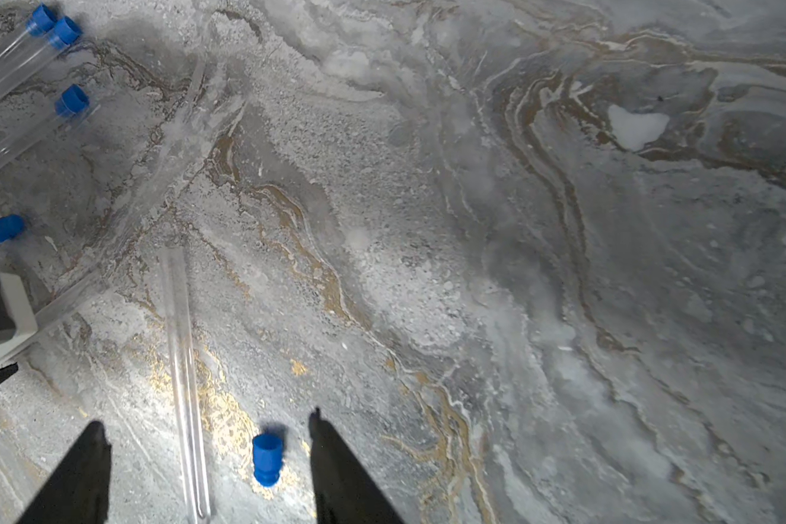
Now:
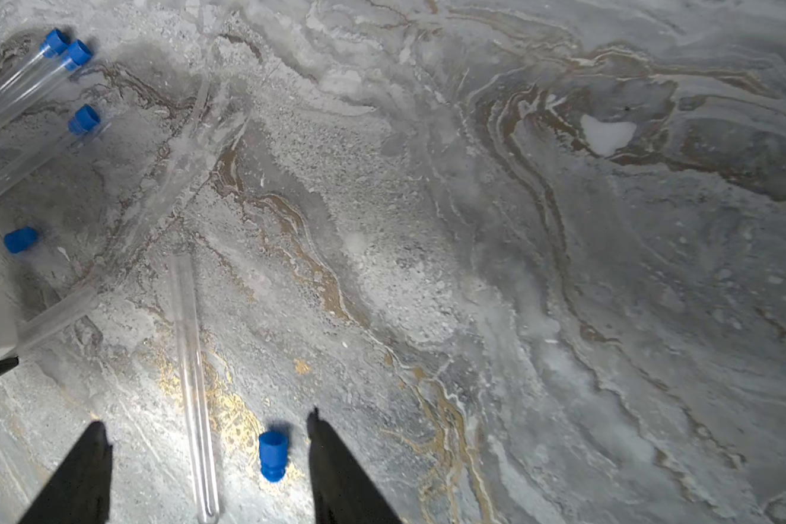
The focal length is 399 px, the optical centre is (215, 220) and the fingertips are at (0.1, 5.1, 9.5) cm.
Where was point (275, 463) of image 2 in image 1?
[268, 468]
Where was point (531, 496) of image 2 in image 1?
[537, 509]
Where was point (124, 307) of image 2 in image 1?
[113, 300]
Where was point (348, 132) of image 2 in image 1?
[353, 119]
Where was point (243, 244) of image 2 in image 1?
[239, 238]
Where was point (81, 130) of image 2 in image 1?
[69, 112]
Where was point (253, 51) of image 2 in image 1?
[252, 29]
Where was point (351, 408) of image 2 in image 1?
[350, 412]
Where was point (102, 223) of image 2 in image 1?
[91, 212]
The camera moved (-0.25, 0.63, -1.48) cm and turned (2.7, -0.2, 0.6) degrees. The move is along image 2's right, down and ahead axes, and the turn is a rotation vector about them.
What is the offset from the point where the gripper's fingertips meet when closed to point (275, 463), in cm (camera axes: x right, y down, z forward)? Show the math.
Same point in image 1: (268, 468)
Lens distortion: small
With the camera's turn undone = (268, 468) rotated by (-2.7, 0.2, -0.6) degrees = (274, 494)
Shift in y = 494 - 463 = 31 px
Pixels from centre = 494 - 220 = 274 px
Depth = (focal length * move down - pixels from centre * move ahead) / shift = (399 * 0.63 - 274 * (-1.48)) / 31 = (251.37 - (-405.52)) / 31 = 656.89 / 31 = 21.2 cm
Right of the camera: about 3.2 cm
Down from the camera: about 12.1 cm
Offset = (right, down, depth) - fingertips = (3.2, 12.1, 21.2) - (0.1, 5.1, 9.5) = (3.1, 7.0, 11.7) cm
Would the fingertips close on that exact spot? no
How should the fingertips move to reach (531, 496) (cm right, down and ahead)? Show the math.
Same point in image 1: (537, 509)
Lens distortion: small
With the camera's turn undone = (537, 509) rotated by (-2.7, 0.2, -0.6) degrees = (554, 536)
Shift in y = 536 - 496 = 40 px
Pixels from centre = 536 - 220 = 316 px
Depth = (focal length * move down - pixels from centre * move ahead) / shift = (399 * 0.63 - 316 * (-1.48)) / 40 = (251.37 - (-467.68)) / 40 = 719.05 / 40 = 18.0 cm
Right of the camera: about 14.3 cm
Down from the camera: about 11.6 cm
Offset = (right, down, depth) - fingertips = (14.3, 11.6, 18.0) - (0.1, 5.1, 9.5) = (14.2, 6.5, 8.5) cm
Would the fingertips close on that exact spot? no
